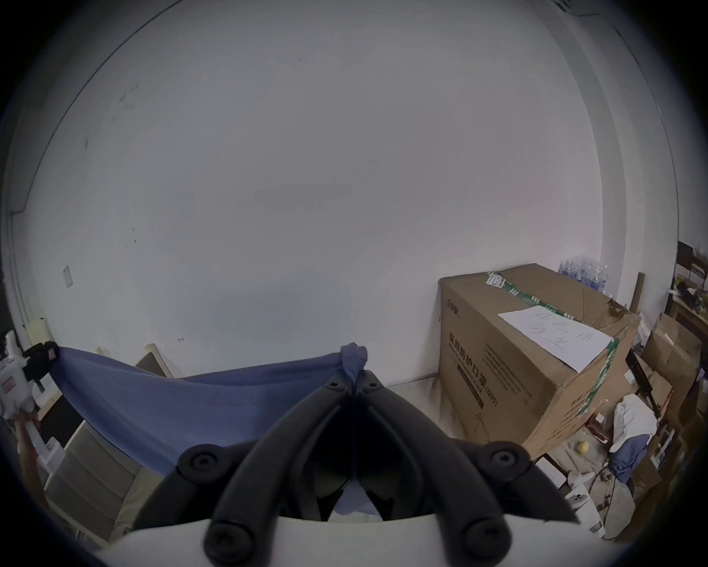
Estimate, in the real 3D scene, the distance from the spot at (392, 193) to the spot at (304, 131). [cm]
about 38.0 centimeters
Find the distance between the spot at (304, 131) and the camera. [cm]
about 60.7 centimeters
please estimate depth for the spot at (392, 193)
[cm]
about 69.6 centimeters
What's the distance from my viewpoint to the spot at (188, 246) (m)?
about 0.706 meters
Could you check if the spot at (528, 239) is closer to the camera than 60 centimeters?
no
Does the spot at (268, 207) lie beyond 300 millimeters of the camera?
yes
